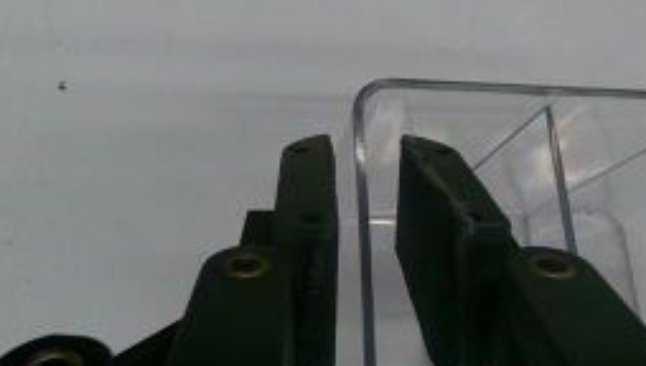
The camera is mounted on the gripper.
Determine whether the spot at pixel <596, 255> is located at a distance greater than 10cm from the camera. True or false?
True
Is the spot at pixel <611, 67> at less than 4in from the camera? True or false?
False
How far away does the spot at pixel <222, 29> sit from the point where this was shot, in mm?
225mm
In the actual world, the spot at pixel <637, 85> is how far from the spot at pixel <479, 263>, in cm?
20.6cm
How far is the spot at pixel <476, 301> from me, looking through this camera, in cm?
8.1cm
